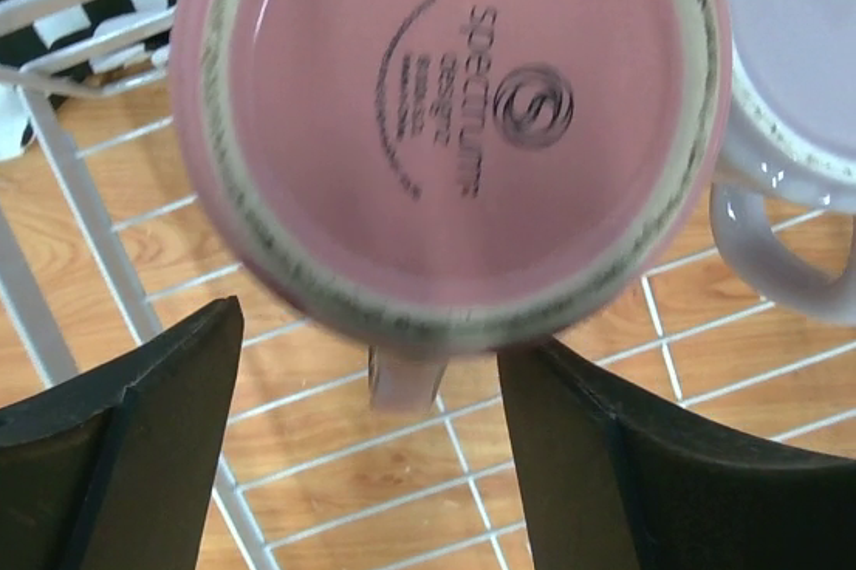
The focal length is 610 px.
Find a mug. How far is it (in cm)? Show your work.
Pixel: (448, 78)
Endpoints: (180, 138), (720, 138)
Size in pixels = 720 − 180 = 540 px
Real size ≈ 7.9 cm
Distance from the camera = focal length × real size ÷ size in pixels = 610 × 7.9 ÷ 540 = 8.9 cm
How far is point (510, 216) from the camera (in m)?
0.088
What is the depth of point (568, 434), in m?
0.095
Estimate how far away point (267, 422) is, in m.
0.268
